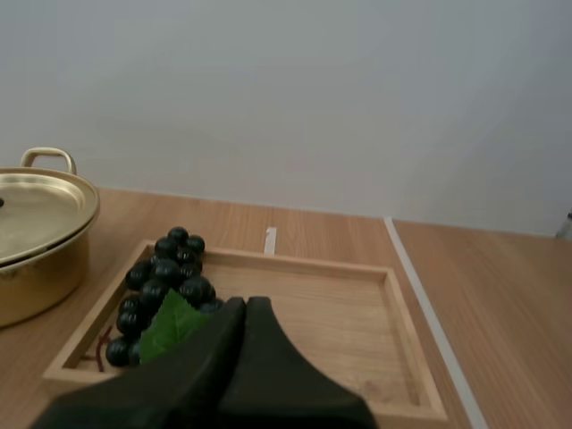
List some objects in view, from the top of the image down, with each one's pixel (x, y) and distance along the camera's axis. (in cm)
- gold metal pot: [46, 216]; 29.1 cm
- wooden tray: [353, 323]; 31.1 cm

